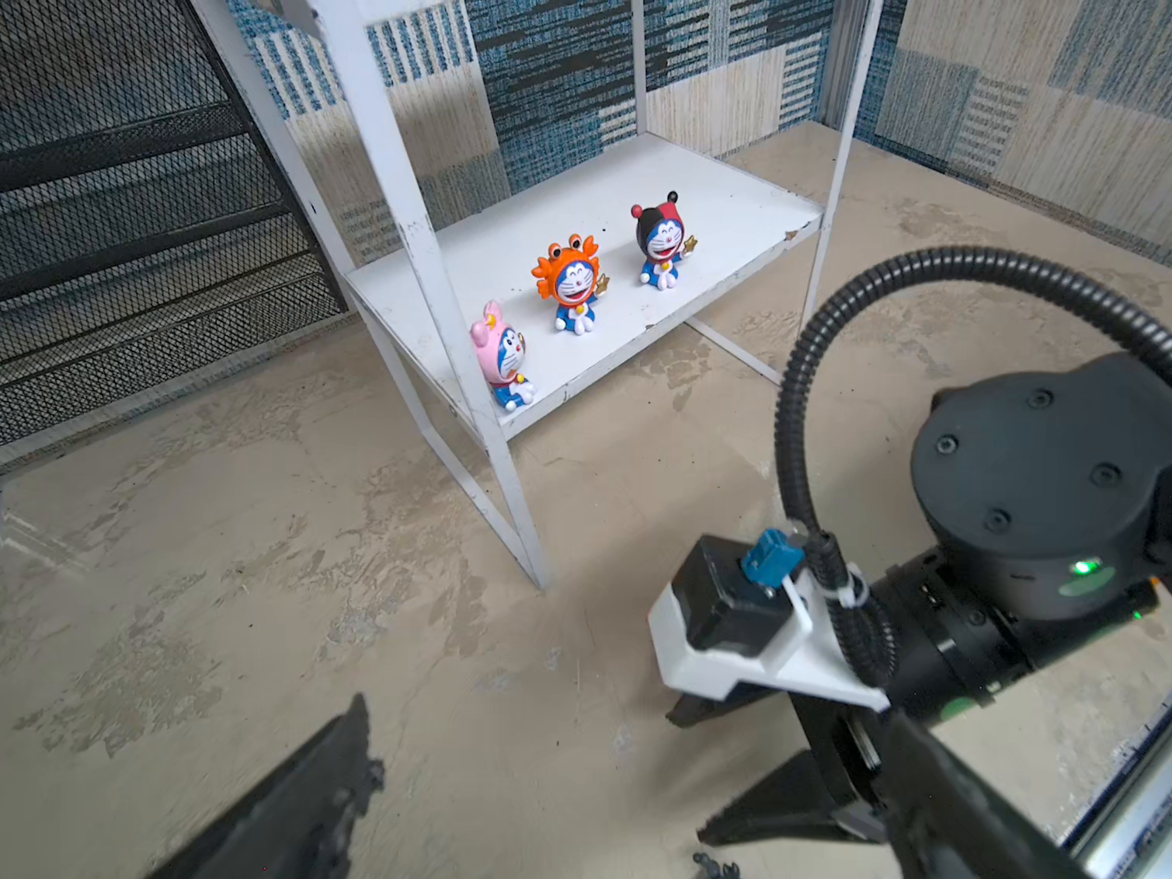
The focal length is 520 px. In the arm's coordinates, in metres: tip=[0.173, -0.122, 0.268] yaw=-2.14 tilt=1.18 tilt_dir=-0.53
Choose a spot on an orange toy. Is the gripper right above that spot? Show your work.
Orange toy: at (572, 280)
Going straight down, the gripper lands at: (662, 876)
Error right in the picture ~ -0.032 m
Error up in the picture ~ 0.232 m
Picture right, in the arm's axes = (cos(yaw), sin(yaw)) = (cos(-2.14), sin(-2.14)) = (-0.539, -0.842)
Picture up, in the arm's axes = (-sin(yaw), cos(yaw)) = (0.842, -0.539)
Move = error right * picture right + error up * picture up = -0.032 * (-0.539, -0.842) + 0.232 * (0.842, -0.539) = (0.213, -0.098) m
Target = tip + move = (0.173, -0.122) + (0.213, -0.098) = (0.386, -0.220) m
Length of the move = sqrt(0.213**2 + (-0.098)**2) = 0.234 m
Lined up (within 0.02 m)? 0.234 >= 0.02, so no
